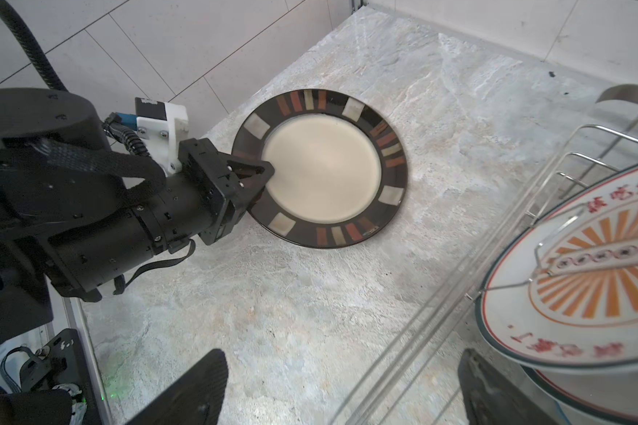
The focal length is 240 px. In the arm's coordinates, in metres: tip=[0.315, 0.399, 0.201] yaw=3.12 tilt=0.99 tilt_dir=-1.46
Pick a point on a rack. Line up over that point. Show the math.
Rack: at (408, 386)
Going straight down, the gripper lands at: (367, 369)
Offset right in the picture ≈ 0.037 m
Offset up in the picture ≈ -0.013 m
Picture right, in the arm's axes = (cos(yaw), sin(yaw)) = (cos(3.12), sin(3.12)) = (-1.000, 0.022)
Picture up, in the arm's axes = (-sin(yaw), cos(yaw)) = (-0.022, -1.000)
Move = offset right × picture right + offset up × picture up = 0.037 × (-1.000, 0.022) + (-0.013) × (-0.022, -1.000) = (-0.037, 0.014) m
Goal = tip + move = (0.315, 0.399) + (-0.037, 0.014) = (0.278, 0.413) m
Length of the move = √((-0.037)² + 0.014²) = 0.040 m
Lined up before the move (within 0.02 m)? 0.040 ≥ 0.02, so no
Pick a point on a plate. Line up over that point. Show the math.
Plate: at (332, 218)
Going straight down, the gripper lands at: (367, 369)
Offset right in the picture ≈ -0.032 m
Offset up in the picture ≈ 0.152 m
Picture right, in the arm's axes = (cos(yaw), sin(yaw)) = (cos(3.12), sin(3.12)) = (-1.000, 0.022)
Picture up, in the arm's axes = (-sin(yaw), cos(yaw)) = (-0.022, -1.000)
Move = offset right × picture right + offset up × picture up = -0.032 × (-1.000, 0.022) + 0.152 × (-0.022, -1.000) = (0.029, -0.153) m
Goal = tip + move = (0.315, 0.399) + (0.029, -0.153) = (0.344, 0.246) m
Length of the move = √(0.029² + (-0.153)²) = 0.156 m
Lined up before the move (within 0.02 m)? 0.156 ≥ 0.02, so no
